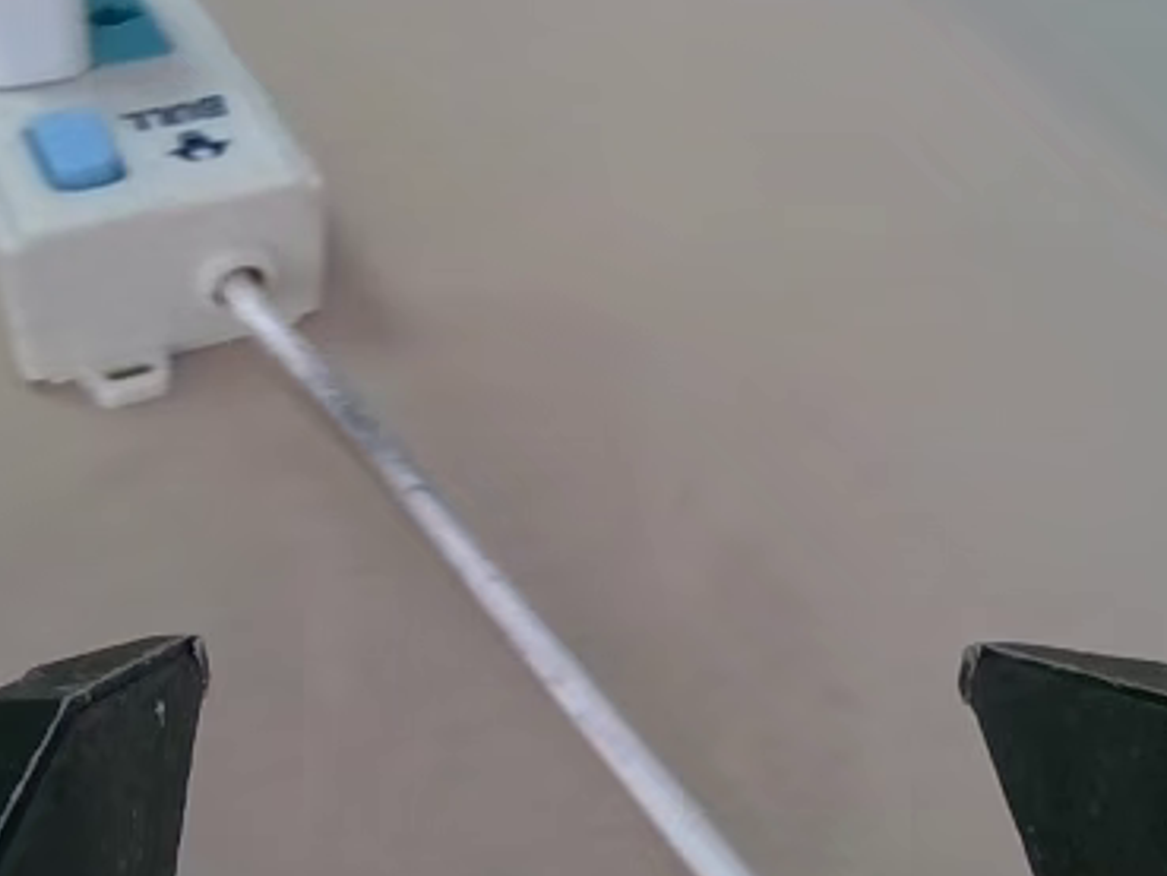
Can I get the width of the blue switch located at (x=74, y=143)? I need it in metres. Approximately 0.014 m
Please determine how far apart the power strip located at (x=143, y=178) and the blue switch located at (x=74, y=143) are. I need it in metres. Approximately 0.013 m
